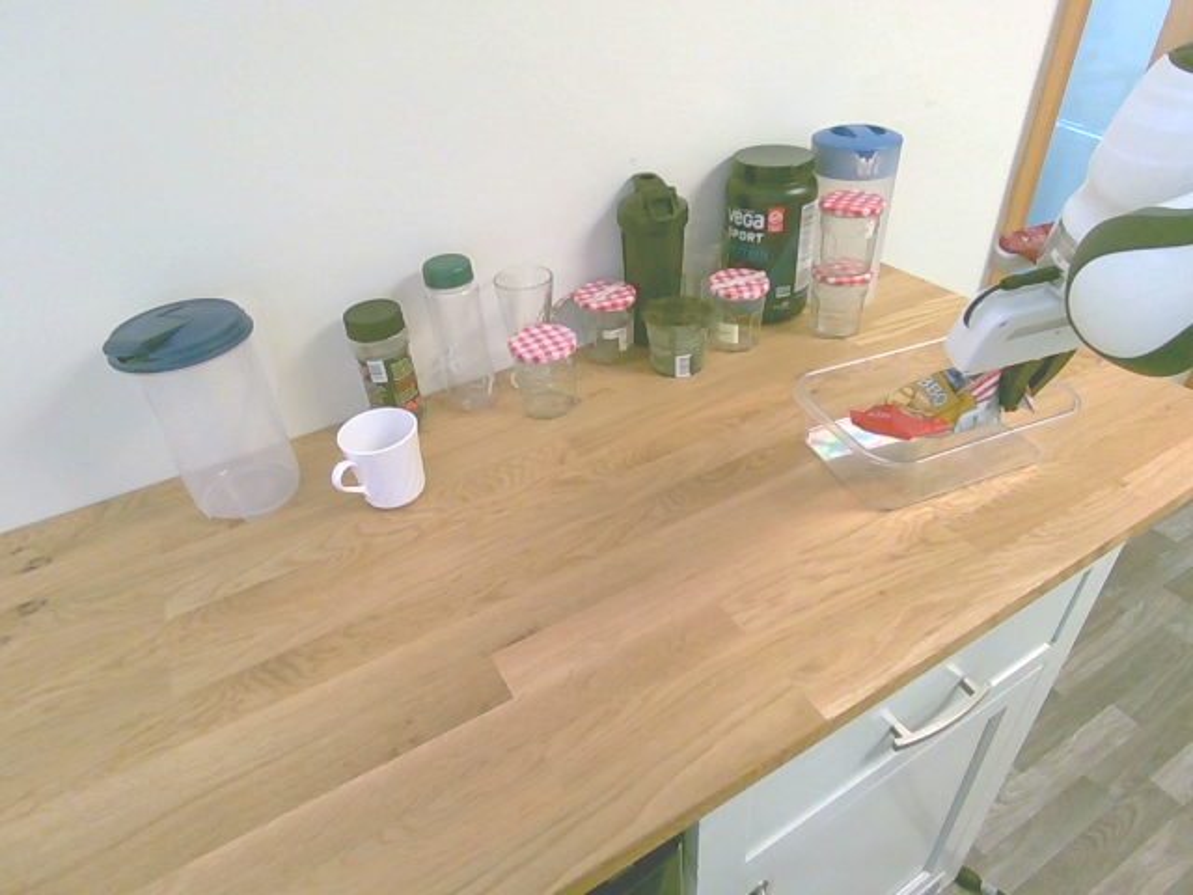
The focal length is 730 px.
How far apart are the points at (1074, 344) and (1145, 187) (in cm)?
17.5
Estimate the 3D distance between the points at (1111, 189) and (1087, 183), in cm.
2.8
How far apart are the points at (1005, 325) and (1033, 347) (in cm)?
5.9
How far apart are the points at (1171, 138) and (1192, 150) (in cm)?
1.3
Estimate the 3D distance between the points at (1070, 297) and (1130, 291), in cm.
15.5
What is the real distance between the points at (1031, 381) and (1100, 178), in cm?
21.8
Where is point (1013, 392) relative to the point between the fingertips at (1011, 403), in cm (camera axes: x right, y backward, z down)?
-1.2, 2.5, -0.9
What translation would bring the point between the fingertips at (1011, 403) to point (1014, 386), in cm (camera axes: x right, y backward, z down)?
-1.5, 3.2, -1.4
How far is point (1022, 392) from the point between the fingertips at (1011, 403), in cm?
4.0
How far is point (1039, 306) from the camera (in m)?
0.56
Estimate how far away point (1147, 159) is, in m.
0.46
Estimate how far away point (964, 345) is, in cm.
59.8
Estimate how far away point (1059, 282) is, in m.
0.55
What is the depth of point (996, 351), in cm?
59.6
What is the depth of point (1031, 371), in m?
0.65
